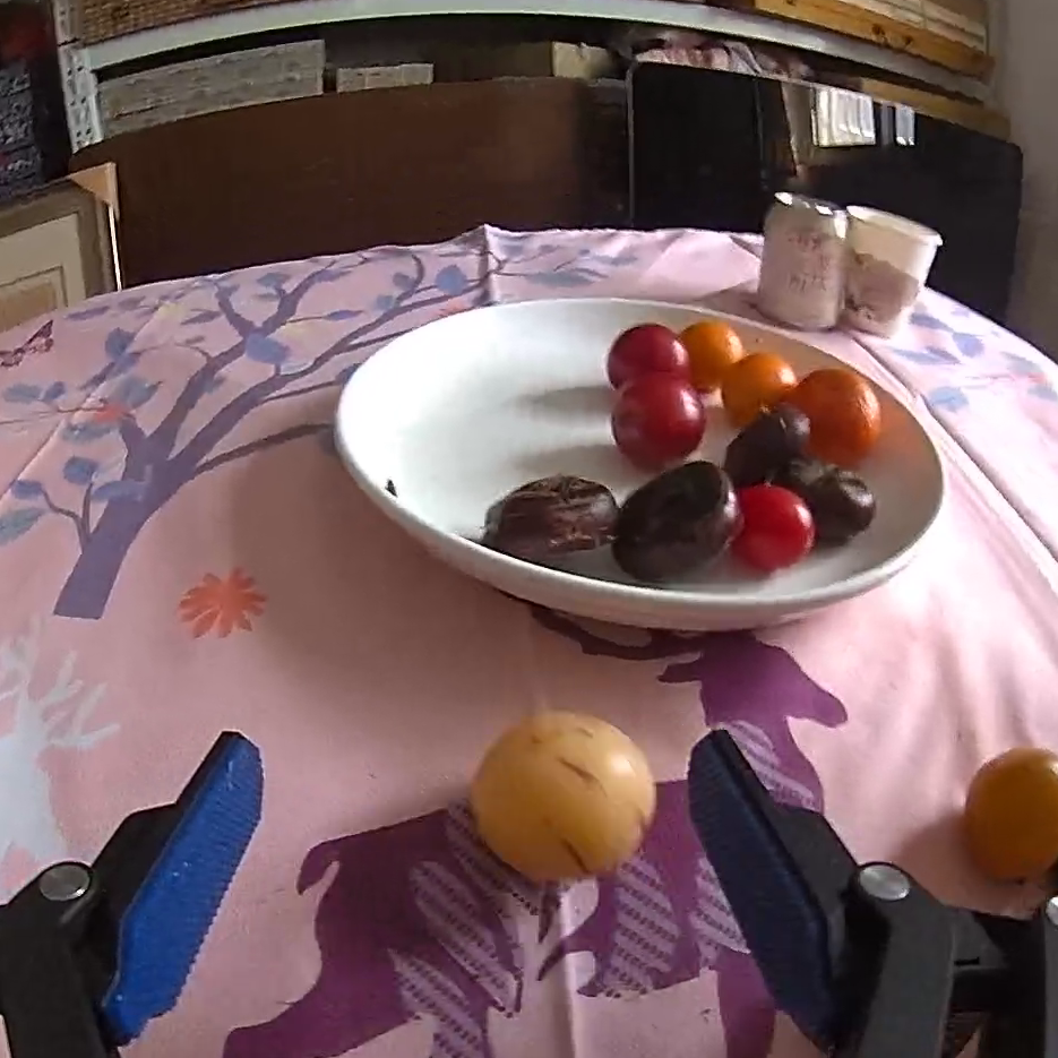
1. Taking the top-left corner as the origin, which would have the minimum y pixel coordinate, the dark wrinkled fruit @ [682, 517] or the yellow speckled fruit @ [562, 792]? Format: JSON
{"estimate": "the dark wrinkled fruit"}
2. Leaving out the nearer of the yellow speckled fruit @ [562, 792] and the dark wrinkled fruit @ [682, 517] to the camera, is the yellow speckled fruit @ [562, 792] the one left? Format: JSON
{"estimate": "no"}
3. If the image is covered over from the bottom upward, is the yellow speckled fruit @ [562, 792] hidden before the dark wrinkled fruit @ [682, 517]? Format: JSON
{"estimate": "yes"}
